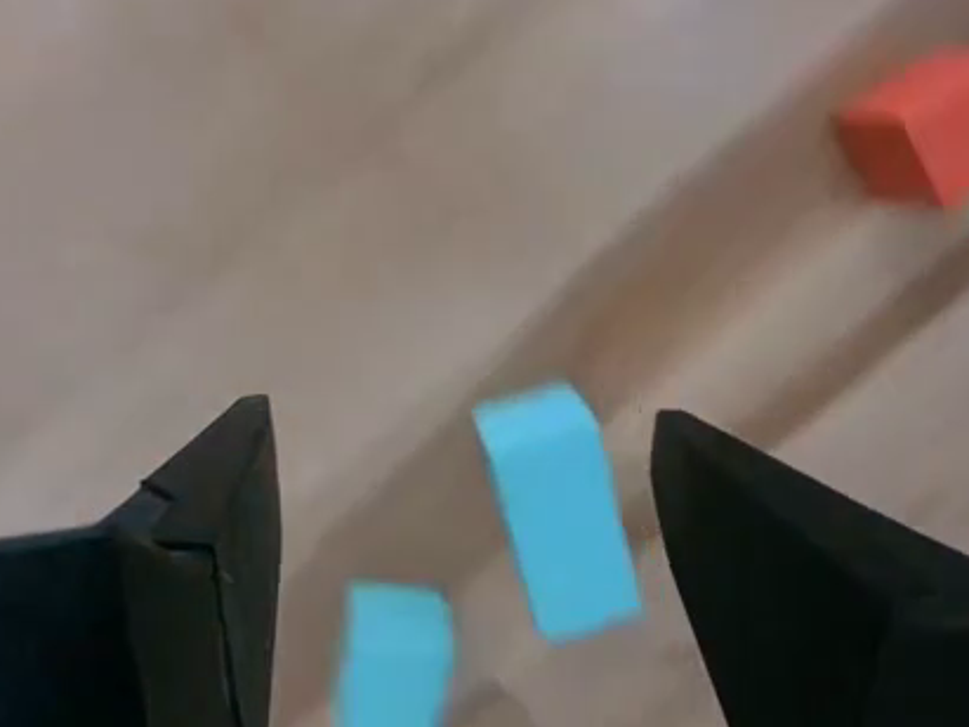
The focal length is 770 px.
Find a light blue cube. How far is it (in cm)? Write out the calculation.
Pixel: (394, 657)
Opposite edges: (341, 656), (452, 665)
Size in pixels = sqrt((452 - 341)**2 + (665 - 656)**2) = 111 px
Actual size ~ 3.1 cm
Depth = focal length * actual size / size in pixels = 770 * 3.1 / 111 = 21.5 cm
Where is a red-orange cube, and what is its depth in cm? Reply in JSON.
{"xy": [939, 126], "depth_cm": 18.4}
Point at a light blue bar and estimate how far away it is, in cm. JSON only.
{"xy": [557, 511], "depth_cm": 19.9}
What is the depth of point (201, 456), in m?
0.084
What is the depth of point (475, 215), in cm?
20.5
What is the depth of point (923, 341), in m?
0.228
